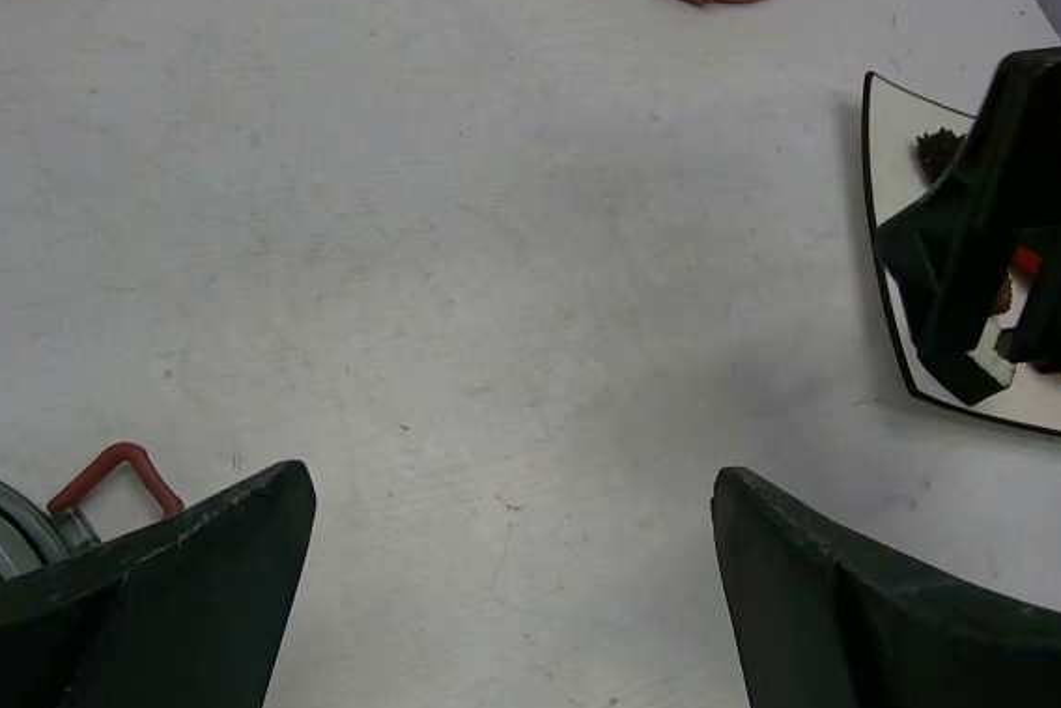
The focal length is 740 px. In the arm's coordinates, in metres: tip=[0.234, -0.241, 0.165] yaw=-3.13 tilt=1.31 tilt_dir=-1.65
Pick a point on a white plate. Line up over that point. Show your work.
White plate: at (1041, 402)
Going straight down, the gripper lands at: (396, 592)
Error right in the picture ~ 0.356 m
Error up in the picture ~ 0.124 m
Picture right, in the arm's axes = (cos(yaw), sin(yaw)) = (cos(-3.13), sin(-3.13)) = (-1.000, -0.012)
Picture up, in the arm's axes = (-sin(yaw), cos(yaw)) = (0.012, -1.000)
Move = error right * picture right + error up * picture up = 0.356 * (-1.000, -0.012) + 0.124 * (0.012, -1.000) = (-0.355, -0.128) m
New position = tip + move = (0.234, -0.241) + (-0.355, -0.128) = (-0.121, -0.369) m
Length of the move = sqrt((-0.355)**2 + (-0.128)**2) = 0.377 m
Lined up to begin with (within 0.02 m)? 0.377 >= 0.02, so no
